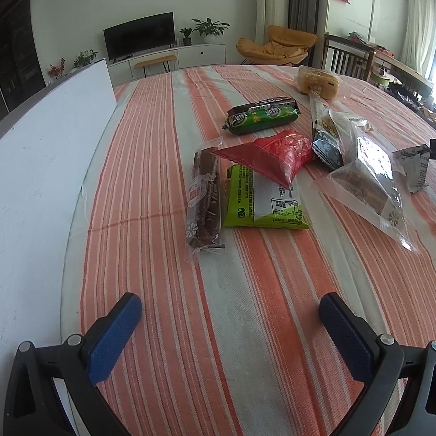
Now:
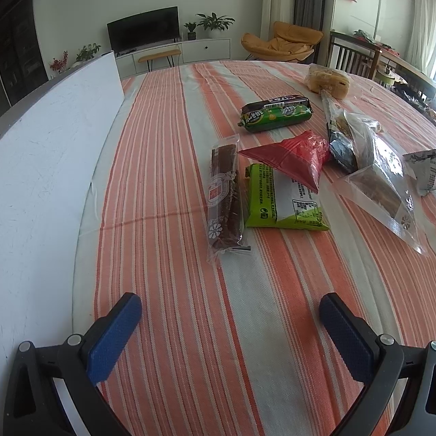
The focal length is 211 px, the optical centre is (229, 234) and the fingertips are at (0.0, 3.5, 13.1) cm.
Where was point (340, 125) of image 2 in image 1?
[326, 124]
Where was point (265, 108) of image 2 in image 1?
[250, 111]
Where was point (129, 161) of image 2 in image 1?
[118, 165]
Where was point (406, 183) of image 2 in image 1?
[394, 180]
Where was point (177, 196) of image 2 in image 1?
[160, 198]
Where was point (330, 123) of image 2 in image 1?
[315, 123]
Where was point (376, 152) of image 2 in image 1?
[360, 149]
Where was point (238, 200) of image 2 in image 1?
[217, 200]
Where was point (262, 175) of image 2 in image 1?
[242, 175]
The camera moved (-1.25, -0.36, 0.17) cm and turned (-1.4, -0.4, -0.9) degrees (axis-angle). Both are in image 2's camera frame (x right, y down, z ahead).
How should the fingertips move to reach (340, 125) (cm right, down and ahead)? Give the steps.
In image 1: (326, 124)
Lens distortion: too large to triangulate
Estimated depth ≈ 18.7 cm
Right of the camera ≈ 12.3 cm
Down from the camera ≈ -12.1 cm
From the fingertips = (right, down, depth) - fingertips = (12.3, -12.1, 18.7) - (0.0, 3.5, 13.1) = (12.3, -15.6, 5.6) cm
Between the fingers? no
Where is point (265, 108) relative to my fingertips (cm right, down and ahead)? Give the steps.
In image 1: (250, 111)
Lens distortion: too large to triangulate
Estimated depth ≈ 19.0 cm
Right of the camera ≈ 3.8 cm
Down from the camera ≈ -13.2 cm
From the fingertips = (right, down, depth) - fingertips = (3.8, -13.2, 19.0) - (0.0, 3.5, 13.1) = (3.8, -16.7, 5.9) cm
Between the fingers? no
